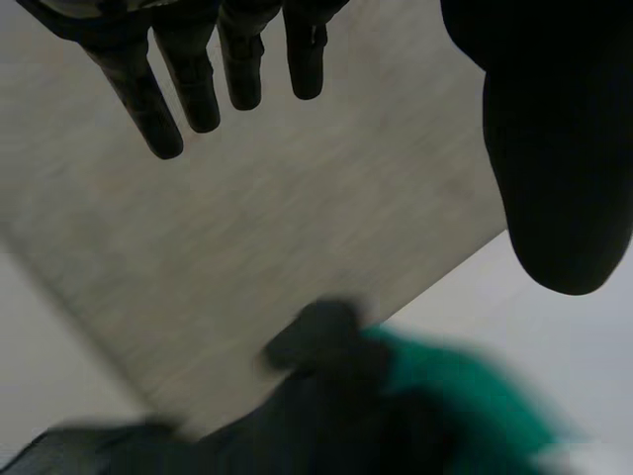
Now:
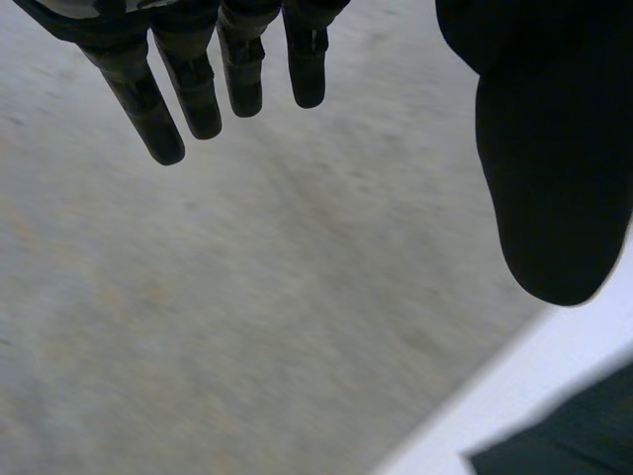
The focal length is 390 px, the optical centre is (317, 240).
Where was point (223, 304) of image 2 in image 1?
[273, 134]
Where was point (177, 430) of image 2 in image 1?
[235, 252]
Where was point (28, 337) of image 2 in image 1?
[89, 163]
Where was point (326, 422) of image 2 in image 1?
[373, 249]
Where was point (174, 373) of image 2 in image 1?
[229, 200]
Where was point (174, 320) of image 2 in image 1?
[226, 149]
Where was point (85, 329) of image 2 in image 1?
[141, 155]
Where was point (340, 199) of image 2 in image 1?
[395, 23]
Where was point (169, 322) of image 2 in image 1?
[221, 151]
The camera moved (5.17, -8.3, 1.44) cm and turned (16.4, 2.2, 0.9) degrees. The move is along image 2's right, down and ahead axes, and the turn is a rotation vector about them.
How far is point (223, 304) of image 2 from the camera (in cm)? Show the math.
Same point in image 1: (273, 134)
Lens distortion: small
Without the rotation = (273, 134) rotated by (-16.4, -2.2, -0.9) degrees = (259, 249)
Disparity in y = 249 - 304 = -55 px
Pixels from centre = 249 - 240 = 9 px
Depth = (focal length * move down - pixels from centre * move ahead) / disparity = (390 * (-8.3) - 9 * 1.44) / (-55) = (-3237 - 12.96) / (-55) = -3249.96 / (-55) = 59.1 cm
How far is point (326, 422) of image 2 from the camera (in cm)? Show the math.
Same point in image 1: (373, 249)
Lens distortion: small
Without the rotation = (373, 249) rotated by (-16.4, -2.2, -0.9) degrees = (361, 363)
Disparity in y = 363 - 422 = -59 px
Pixels from centre = 363 - 240 = 123 px
Depth = (focal length * move down - pixels from centre * move ahead) / disparity = (390 * (-8.3) - 123 * 1.44) / (-59) = (-3237 - 177.12) / (-59) = -3414.12 / (-59) = 57.9 cm
